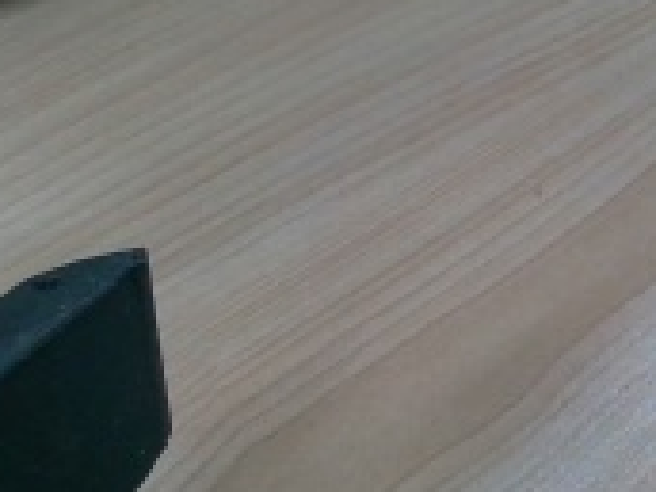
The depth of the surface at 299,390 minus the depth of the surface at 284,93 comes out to -6.0cm.
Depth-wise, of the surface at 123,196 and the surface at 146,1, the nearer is the surface at 123,196.
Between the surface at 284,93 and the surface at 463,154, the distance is 5.1cm.
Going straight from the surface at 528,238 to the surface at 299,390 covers 5.4cm.
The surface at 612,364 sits 13.9cm from the camera.
